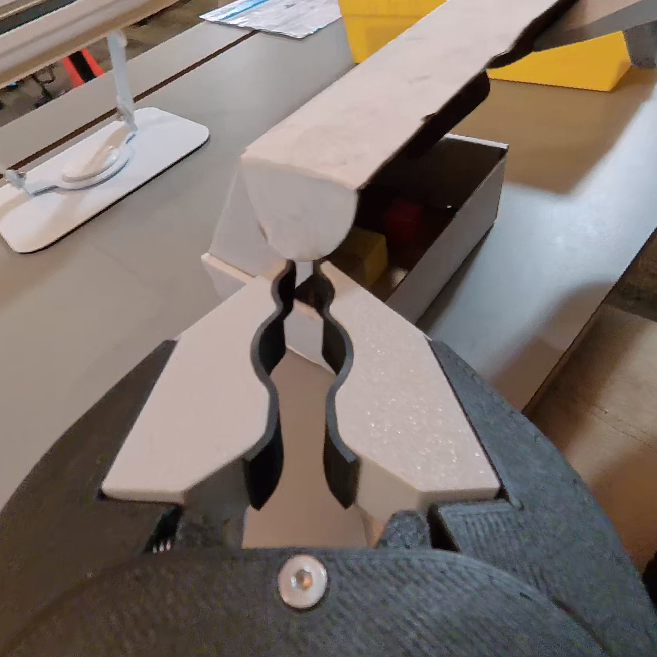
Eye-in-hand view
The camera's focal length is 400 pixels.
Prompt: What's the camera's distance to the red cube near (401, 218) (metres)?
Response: ~0.260 m

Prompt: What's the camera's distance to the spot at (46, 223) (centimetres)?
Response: ~36.6 cm

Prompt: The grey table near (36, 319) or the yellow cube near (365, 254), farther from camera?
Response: the grey table

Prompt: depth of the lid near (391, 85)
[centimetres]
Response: ~14.4 cm

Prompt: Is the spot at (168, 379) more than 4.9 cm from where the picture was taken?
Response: yes

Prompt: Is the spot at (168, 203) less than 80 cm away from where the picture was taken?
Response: yes

